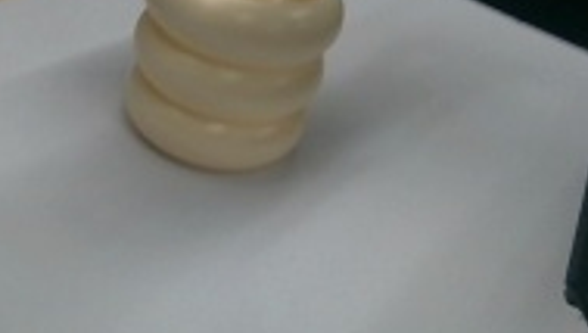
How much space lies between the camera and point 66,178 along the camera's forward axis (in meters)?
0.323

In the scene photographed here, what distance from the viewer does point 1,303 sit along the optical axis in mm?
259

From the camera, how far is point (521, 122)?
50.8 centimetres

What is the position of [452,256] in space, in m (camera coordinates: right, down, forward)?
(0.080, 0.046, 0.371)

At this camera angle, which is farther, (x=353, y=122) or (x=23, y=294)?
(x=353, y=122)

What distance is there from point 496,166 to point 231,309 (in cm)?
22.7

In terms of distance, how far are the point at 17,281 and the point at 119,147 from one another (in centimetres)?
10.4

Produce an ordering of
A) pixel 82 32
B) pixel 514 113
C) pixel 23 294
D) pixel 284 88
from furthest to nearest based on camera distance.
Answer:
pixel 514 113, pixel 82 32, pixel 284 88, pixel 23 294

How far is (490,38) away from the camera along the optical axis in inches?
23.84

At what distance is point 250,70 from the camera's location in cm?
32.0

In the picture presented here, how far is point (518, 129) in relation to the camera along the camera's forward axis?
49.8 cm

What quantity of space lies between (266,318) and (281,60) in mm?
118

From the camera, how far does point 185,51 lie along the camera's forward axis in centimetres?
31.8

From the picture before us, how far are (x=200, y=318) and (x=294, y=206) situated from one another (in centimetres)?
9.4

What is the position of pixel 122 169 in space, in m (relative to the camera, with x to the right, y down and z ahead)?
(-0.088, 0.002, 0.341)

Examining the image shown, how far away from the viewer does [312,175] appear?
0.386 metres

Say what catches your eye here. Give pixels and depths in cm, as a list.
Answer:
- cream-coloured holder [234,51]: 31.0 cm

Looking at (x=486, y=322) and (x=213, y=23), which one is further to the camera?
(x=486, y=322)
